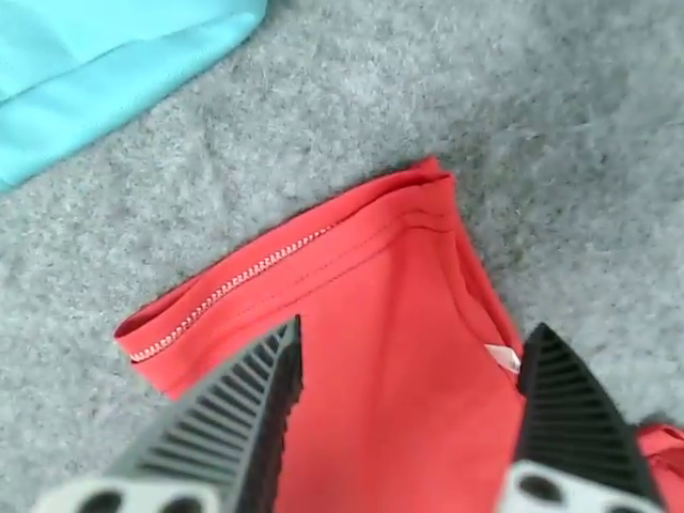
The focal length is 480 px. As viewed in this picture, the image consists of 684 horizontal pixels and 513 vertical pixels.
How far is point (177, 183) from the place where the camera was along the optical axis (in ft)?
0.569

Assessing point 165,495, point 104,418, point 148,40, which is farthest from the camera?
point 104,418

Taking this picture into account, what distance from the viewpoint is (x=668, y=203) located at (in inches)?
7.42

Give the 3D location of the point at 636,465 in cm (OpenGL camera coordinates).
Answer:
(5.0, -3.5, -7.9)

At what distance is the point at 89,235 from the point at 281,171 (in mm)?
78

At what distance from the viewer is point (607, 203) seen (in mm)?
189

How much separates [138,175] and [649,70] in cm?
18.1

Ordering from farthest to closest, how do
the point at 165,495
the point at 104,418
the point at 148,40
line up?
1. the point at 104,418
2. the point at 148,40
3. the point at 165,495

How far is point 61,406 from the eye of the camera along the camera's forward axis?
22.1cm

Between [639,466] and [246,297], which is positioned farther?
[246,297]

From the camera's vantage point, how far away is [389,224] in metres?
0.183

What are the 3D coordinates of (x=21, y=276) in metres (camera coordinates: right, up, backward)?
(-0.122, -0.009, -0.192)

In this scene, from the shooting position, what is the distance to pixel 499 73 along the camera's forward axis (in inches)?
6.56

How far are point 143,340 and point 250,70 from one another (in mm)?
115

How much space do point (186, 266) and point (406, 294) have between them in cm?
8.9

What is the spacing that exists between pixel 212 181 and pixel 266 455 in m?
0.107

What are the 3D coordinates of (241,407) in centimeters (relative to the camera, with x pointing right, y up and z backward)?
(-1.8, -3.0, -9.5)

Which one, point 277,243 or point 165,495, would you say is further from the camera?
point 277,243

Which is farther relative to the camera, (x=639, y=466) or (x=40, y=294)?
(x=40, y=294)

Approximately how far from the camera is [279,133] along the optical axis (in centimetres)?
16.5

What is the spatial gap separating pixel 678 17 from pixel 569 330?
0.125m

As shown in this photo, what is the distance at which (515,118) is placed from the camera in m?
0.174

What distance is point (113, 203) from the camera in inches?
7.03
